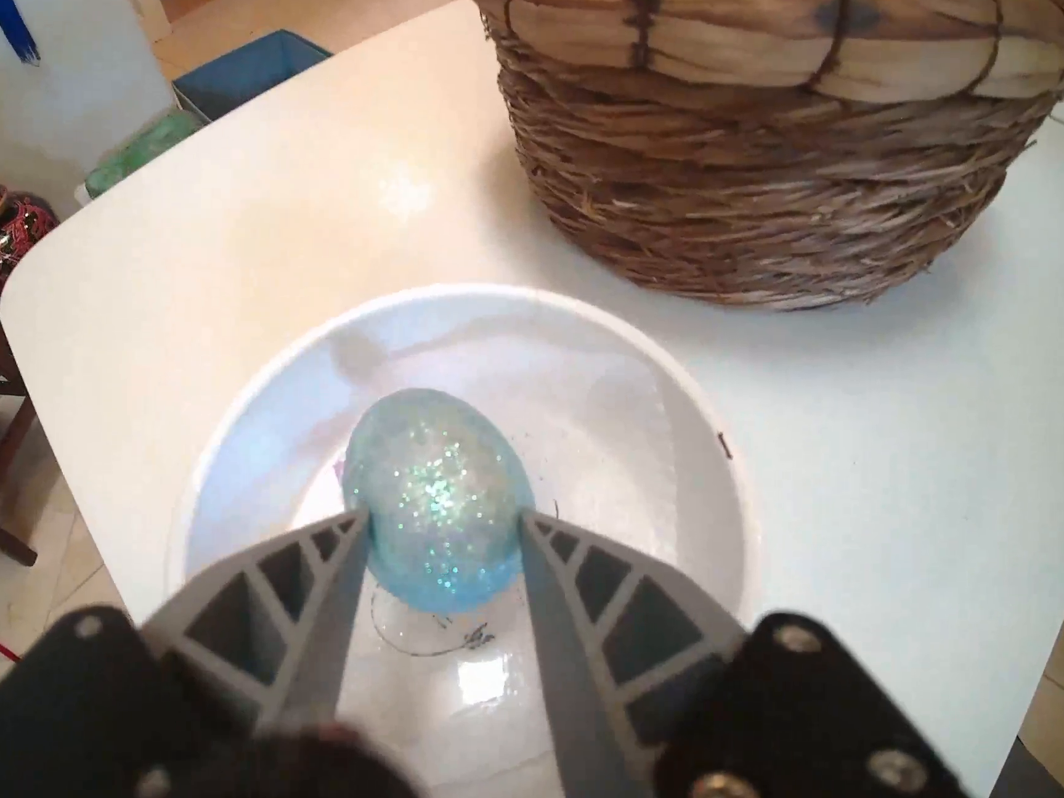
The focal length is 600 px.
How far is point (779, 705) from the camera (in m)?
0.061
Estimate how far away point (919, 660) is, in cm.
14.6
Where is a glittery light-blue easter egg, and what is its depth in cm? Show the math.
Pixel: (439, 506)
Opposite edges: (395, 393), (482, 604)
Apparent size = √((482 - 395)² + (604 - 393)²) = 228 px
True size ≈ 5.1 cm
Depth = focal length × true size / apparent size = 600 × 5.1 / 228 = 13.4 cm
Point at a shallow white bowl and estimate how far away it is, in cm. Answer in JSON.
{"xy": [665, 426], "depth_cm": 15.5}
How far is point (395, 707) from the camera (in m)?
0.149
